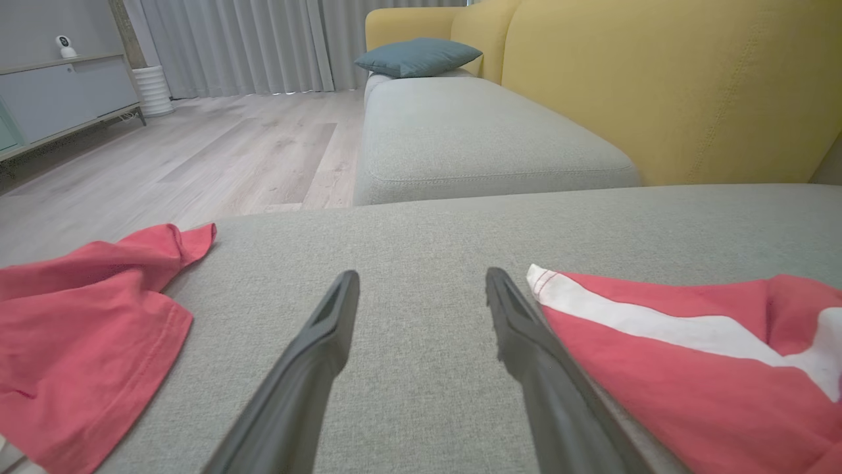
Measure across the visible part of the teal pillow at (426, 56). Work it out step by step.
Actual size ≈ 65.3 cm
Endpoints: (354, 61), (480, 54)
Size in the image = √((480 − 354)² + (61 − 54)²) = 126 px
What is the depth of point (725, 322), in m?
0.182
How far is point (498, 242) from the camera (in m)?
0.314
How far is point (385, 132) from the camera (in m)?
0.735
